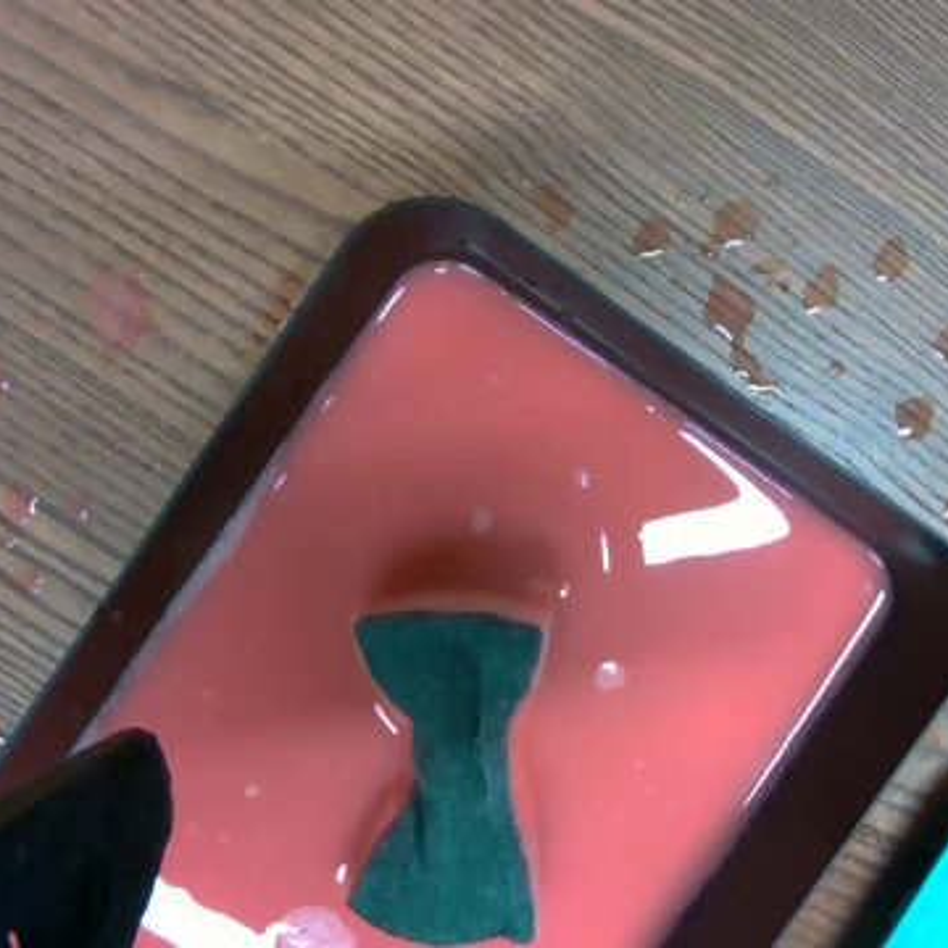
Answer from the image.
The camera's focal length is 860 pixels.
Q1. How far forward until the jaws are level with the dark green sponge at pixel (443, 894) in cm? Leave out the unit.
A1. 8.0

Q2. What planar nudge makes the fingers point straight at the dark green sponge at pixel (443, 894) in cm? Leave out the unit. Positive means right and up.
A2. (-3.6, -12.2)

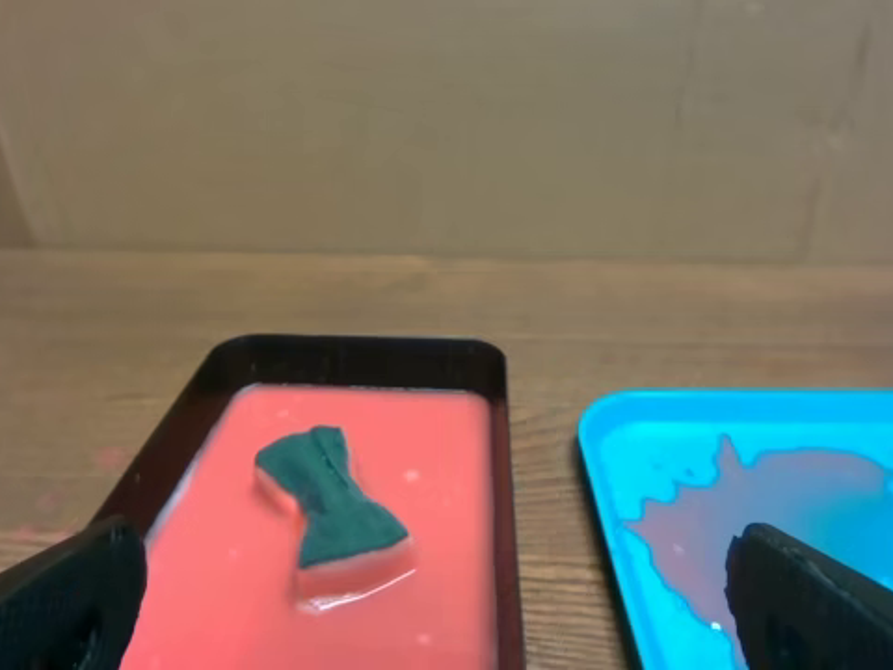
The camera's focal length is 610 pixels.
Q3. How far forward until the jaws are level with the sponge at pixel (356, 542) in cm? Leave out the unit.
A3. 12.8

